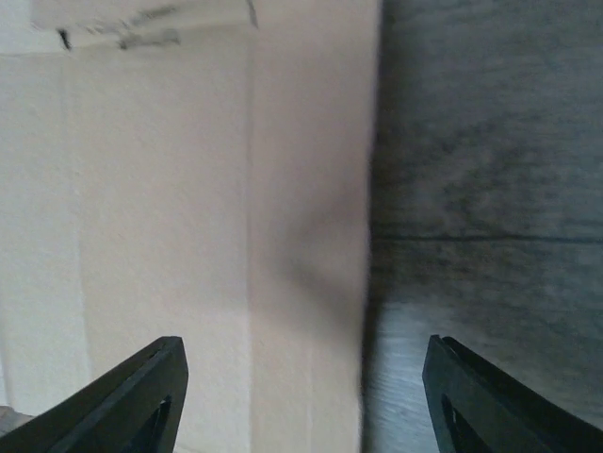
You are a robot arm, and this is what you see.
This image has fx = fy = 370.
How much extra distance from the camera does the spot at (125, 259) have compared with the spot at (283, 316)? -> 2.8 centimetres.
Who is nearer to the camera, the spot at (138, 96) or the spot at (523, 289)? -> The spot at (523, 289).
Which one is deeper in the image, the spot at (305, 277) or the spot at (482, 109)? -> The spot at (305, 277).
